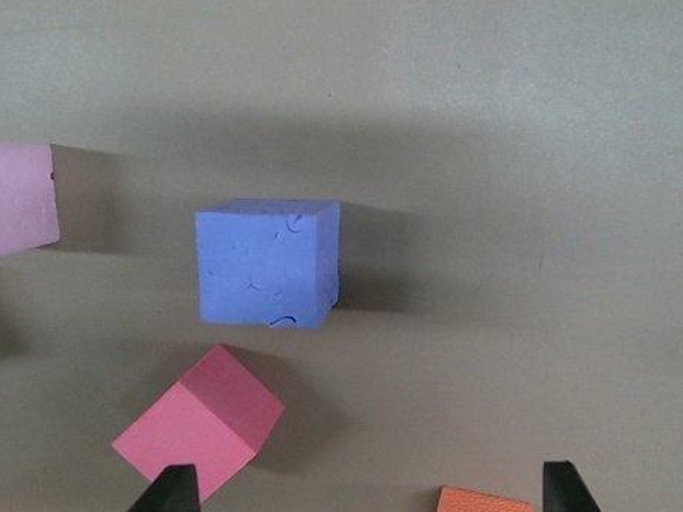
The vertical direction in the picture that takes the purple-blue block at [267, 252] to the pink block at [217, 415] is down.
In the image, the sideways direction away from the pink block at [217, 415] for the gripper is right.
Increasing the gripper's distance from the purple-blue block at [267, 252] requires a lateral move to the right.
